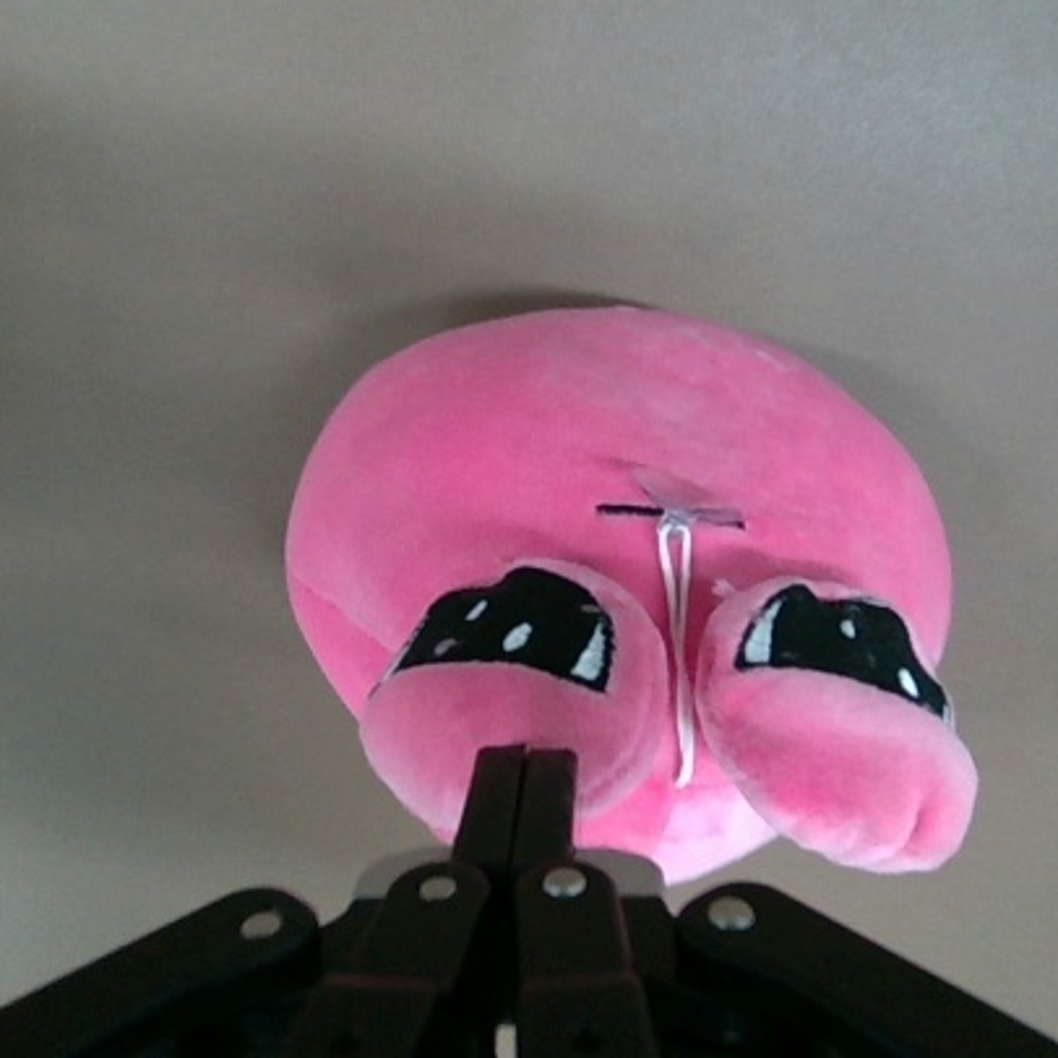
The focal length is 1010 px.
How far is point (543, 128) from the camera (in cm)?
32.1
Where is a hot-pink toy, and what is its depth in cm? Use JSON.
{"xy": [613, 535], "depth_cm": 22.0}
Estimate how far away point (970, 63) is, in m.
0.311
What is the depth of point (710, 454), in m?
0.236
